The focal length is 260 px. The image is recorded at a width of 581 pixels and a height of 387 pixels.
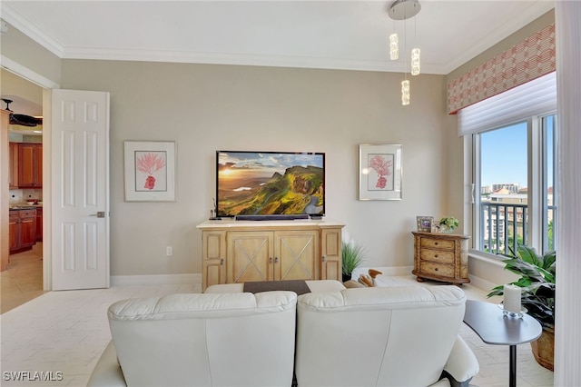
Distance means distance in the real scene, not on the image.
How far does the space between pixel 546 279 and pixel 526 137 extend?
5.47 feet

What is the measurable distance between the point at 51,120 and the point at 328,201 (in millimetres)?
3594

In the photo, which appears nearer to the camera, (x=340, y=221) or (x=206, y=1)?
(x=206, y=1)

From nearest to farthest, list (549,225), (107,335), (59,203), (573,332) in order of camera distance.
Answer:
(573,332) < (107,335) < (549,225) < (59,203)

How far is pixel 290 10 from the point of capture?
257cm

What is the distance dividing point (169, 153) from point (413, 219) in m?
3.51

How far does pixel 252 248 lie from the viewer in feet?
9.71

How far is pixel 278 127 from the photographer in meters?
3.61

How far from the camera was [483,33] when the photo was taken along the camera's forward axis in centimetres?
298

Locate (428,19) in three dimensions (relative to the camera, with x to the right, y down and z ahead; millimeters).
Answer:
(1417, -1791, 2719)

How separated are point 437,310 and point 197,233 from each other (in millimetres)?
3067

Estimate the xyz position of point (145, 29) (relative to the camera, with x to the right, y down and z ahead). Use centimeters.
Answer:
(-160, -181, 291)

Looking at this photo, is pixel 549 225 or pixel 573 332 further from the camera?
pixel 549 225

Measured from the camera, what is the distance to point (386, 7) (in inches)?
99.8

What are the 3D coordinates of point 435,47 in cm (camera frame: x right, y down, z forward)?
(180, -182, 329)

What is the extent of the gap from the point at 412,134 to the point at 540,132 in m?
1.39

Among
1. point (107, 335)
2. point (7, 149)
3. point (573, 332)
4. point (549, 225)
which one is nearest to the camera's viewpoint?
point (573, 332)

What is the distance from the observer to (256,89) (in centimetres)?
357

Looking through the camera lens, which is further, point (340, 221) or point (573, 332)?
point (340, 221)

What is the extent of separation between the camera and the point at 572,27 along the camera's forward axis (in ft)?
3.45

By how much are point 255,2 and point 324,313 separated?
8.91 ft

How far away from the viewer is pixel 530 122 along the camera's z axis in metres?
2.74

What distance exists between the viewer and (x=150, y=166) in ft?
11.2
